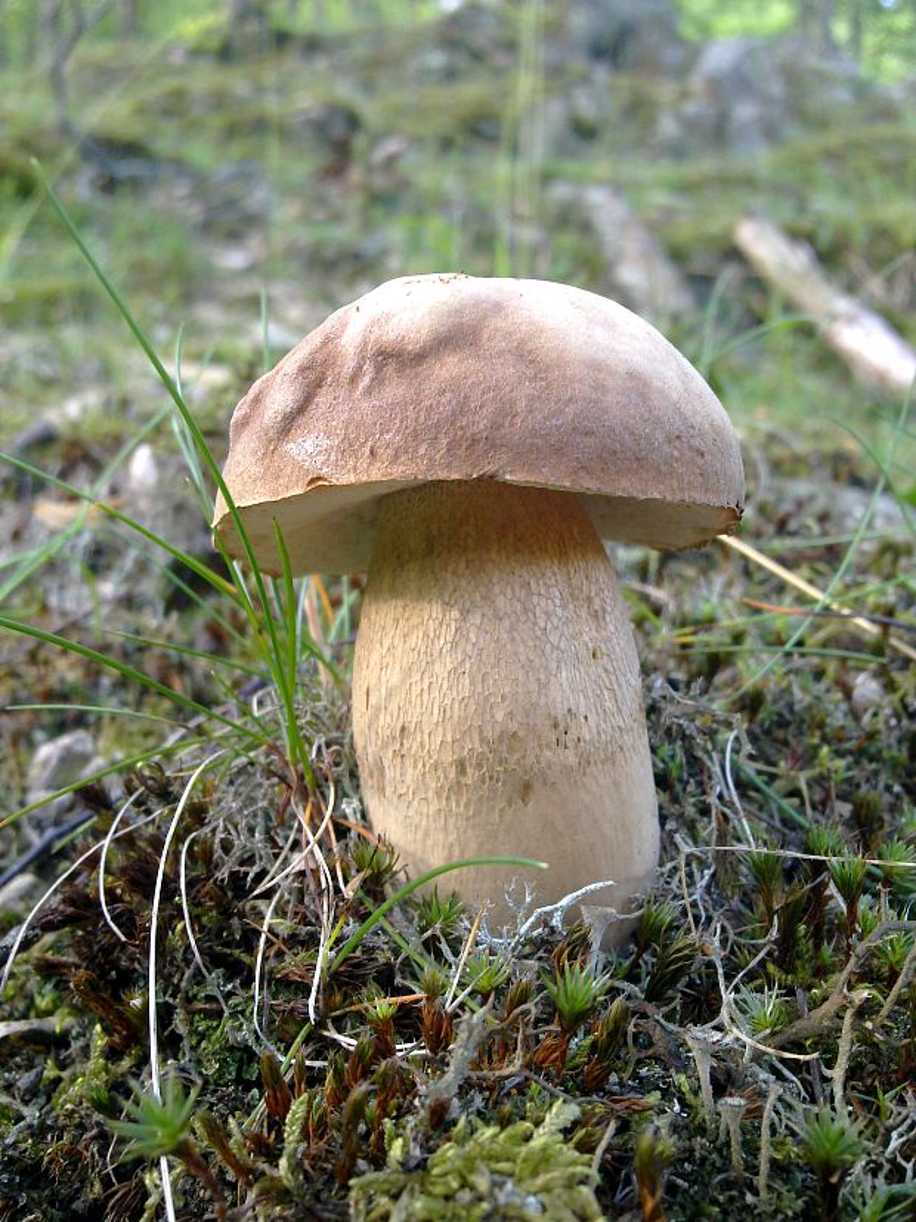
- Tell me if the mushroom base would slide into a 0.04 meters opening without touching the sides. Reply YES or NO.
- NO
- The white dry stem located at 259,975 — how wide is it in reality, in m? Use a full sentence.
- Edge to edge, the white dry stem located at 259,975 spans 0.001 meters.
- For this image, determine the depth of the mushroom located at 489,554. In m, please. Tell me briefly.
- The depth at the mushroom located at 489,554 is 0.214 meters.
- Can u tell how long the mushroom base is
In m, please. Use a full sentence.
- Measured end to end, the mushroom base is approximately 0.094 meters.
